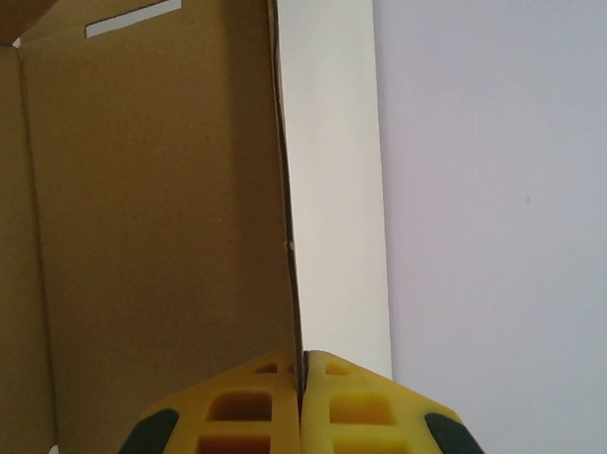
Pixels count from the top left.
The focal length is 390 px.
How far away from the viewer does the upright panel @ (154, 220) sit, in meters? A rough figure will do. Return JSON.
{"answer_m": 0.14}

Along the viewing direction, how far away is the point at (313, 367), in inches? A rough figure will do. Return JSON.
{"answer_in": 3}

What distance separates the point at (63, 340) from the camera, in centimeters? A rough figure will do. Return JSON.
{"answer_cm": 15}

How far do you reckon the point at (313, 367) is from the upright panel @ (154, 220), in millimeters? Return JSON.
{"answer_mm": 85}

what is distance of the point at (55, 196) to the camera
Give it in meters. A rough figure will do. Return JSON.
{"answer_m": 0.15}

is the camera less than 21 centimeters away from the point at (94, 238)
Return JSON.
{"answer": true}

